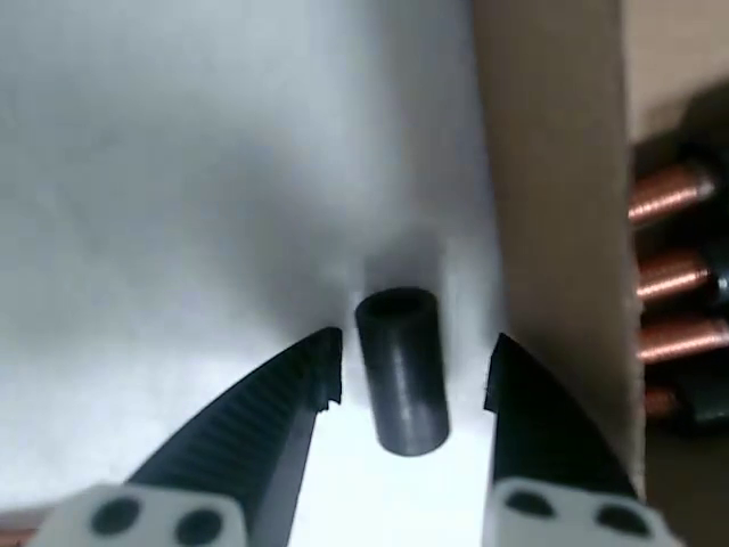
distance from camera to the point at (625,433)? Approx. 0.096 m
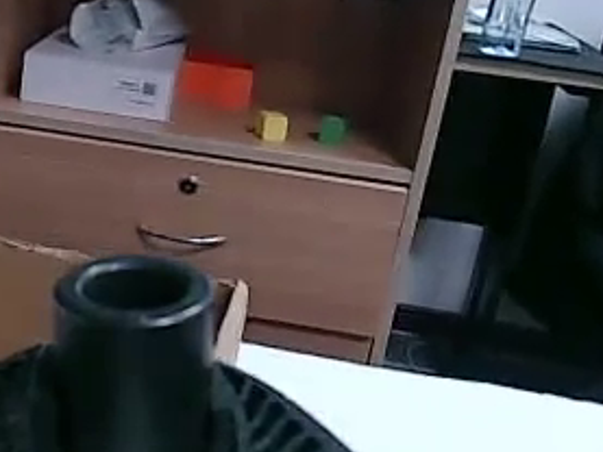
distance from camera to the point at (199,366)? Approx. 0.126 m
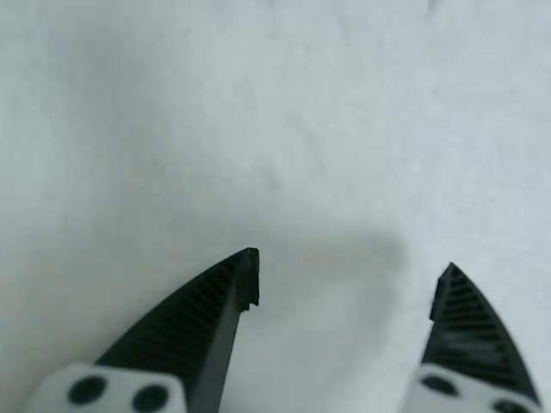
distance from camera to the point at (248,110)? Approx. 0.140 m
